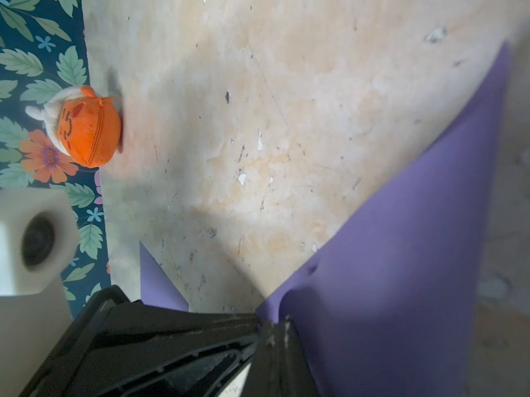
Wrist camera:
I'm about to grab the orange plush toy seen at (79, 116). How wide is it?
A: 101 mm
B: 49 mm
C: 433 mm
D: 209 mm
Answer: A: 101 mm
Length of the straight line joining the orange plush toy seen at (79, 116) and the purple paper seen at (355, 324)?
A: 3746 mm
B: 1704 mm
C: 776 mm
D: 353 mm
Answer: D: 353 mm
